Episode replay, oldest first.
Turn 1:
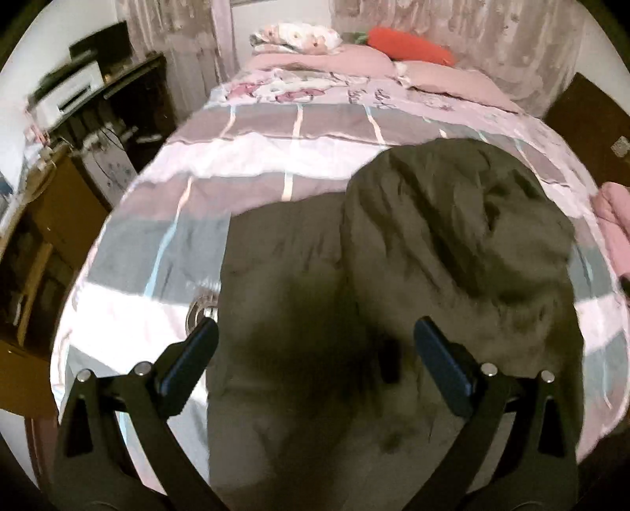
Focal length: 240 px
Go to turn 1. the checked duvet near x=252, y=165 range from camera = 0.452 meters.
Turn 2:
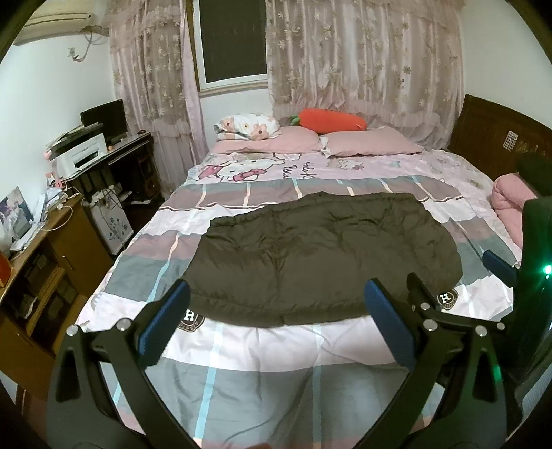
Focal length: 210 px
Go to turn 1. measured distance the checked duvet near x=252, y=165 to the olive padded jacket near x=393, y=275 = 0.365 meters.
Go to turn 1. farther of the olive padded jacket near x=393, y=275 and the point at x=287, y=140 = The point at x=287, y=140.
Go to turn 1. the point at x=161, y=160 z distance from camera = 0.495 meters.
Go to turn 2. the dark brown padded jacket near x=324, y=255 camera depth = 0.367 meters.
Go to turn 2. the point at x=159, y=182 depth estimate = 1.764 meters.
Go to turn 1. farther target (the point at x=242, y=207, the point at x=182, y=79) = The point at x=182, y=79.
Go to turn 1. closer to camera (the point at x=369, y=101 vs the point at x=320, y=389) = The point at x=320, y=389.
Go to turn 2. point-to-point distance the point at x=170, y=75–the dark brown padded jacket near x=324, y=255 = 1.654 meters.
